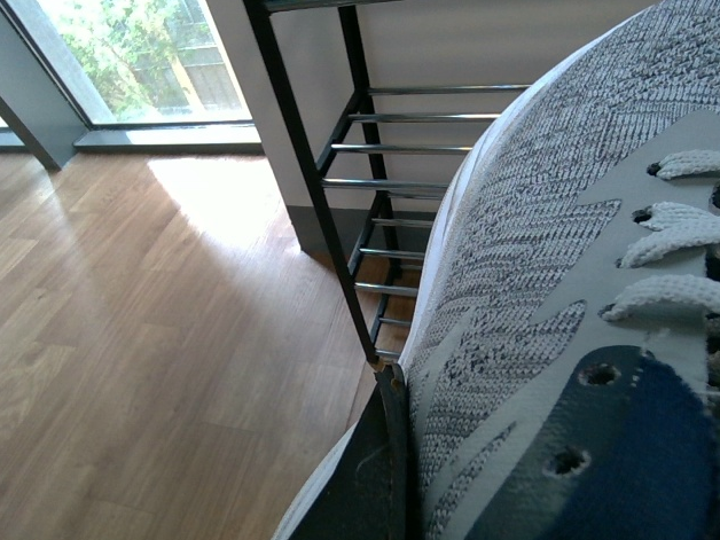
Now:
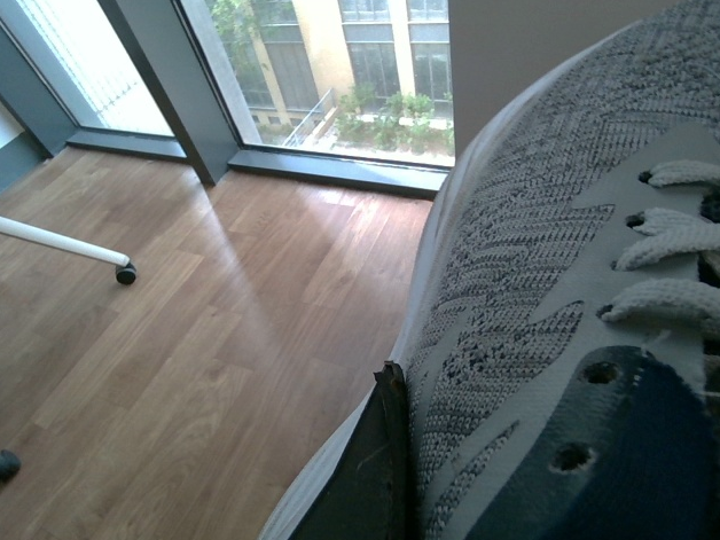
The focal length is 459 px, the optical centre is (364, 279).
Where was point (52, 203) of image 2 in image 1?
hidden
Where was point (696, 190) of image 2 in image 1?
moved
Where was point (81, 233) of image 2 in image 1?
hidden
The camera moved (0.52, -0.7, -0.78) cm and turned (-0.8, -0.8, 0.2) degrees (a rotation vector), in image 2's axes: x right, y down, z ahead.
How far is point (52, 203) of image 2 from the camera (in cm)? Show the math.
In image 1: hidden, so can't triangulate
Depth ≈ 154.8 cm
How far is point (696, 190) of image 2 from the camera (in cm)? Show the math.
In image 1: it moved, so can't triangulate
Depth ≈ 8.4 cm
